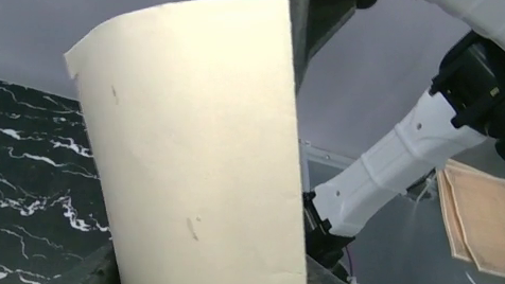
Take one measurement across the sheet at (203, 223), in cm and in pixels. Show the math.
Actual size ≈ 4.5 cm
Opposite edges: (111, 230), (301, 217)
Size in pixels = √((301 - 111)² + (230 - 217)²) = 190 px
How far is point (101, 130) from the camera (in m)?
0.105
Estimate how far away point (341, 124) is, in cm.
83.9
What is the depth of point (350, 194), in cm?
53.7
